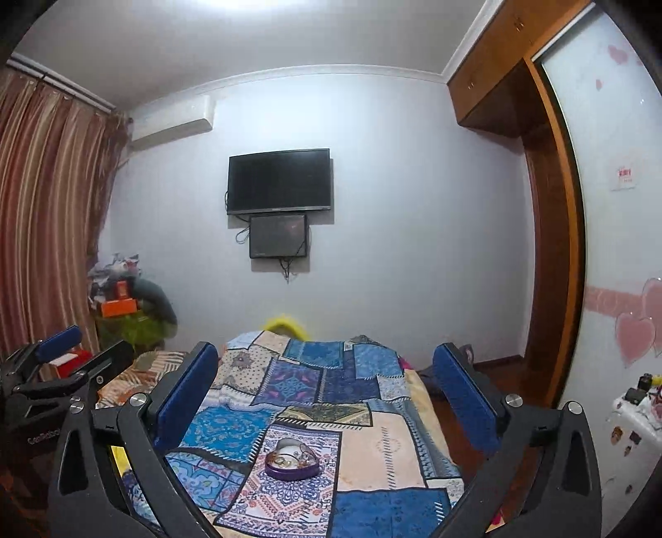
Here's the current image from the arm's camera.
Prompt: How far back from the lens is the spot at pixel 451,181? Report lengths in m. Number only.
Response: 1.667

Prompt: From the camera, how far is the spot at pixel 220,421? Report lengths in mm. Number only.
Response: 524

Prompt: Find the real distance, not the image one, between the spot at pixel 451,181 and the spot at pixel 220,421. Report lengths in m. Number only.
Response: 1.986

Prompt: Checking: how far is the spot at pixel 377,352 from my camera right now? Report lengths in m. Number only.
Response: 1.021

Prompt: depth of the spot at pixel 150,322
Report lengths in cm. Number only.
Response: 161.8

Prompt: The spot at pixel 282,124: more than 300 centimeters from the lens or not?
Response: no

